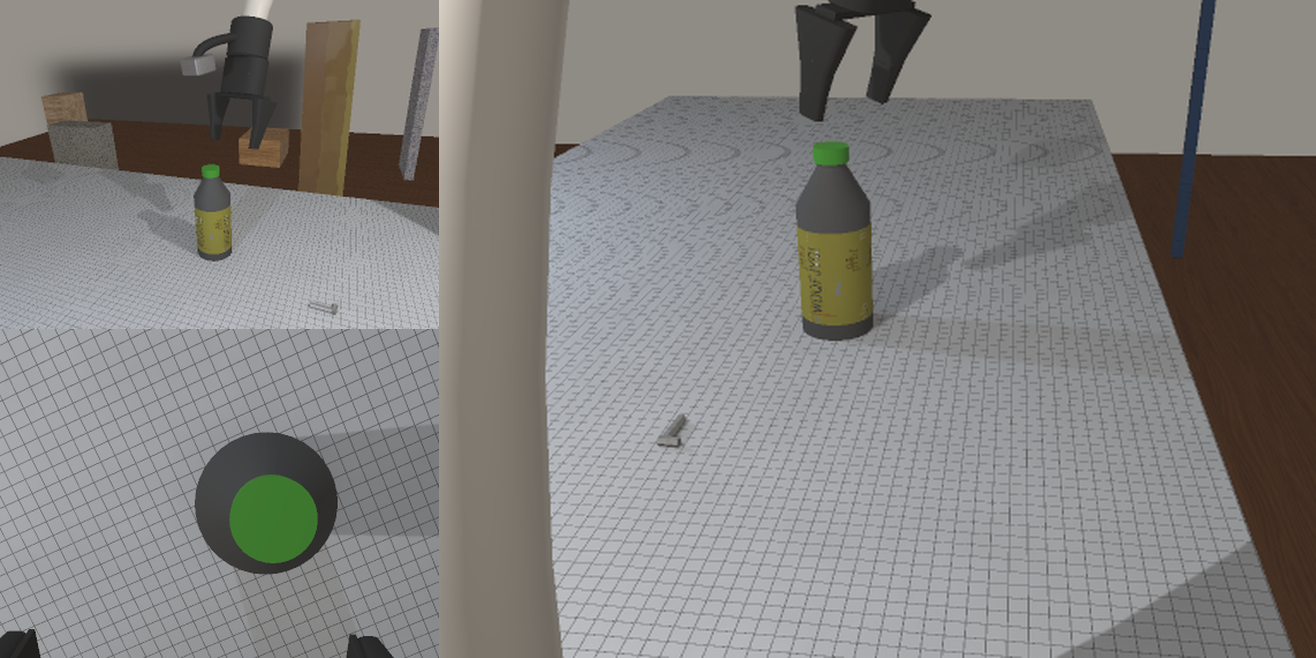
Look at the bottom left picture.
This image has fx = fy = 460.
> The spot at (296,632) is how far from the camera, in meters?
about 0.326 meters
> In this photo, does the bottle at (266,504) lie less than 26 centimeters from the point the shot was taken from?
yep
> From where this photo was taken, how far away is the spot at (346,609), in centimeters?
about 32.3 centimeters
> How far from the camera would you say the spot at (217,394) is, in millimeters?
about 316 millimeters
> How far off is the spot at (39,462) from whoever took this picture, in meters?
about 0.326 meters
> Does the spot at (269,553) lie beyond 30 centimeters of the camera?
nope
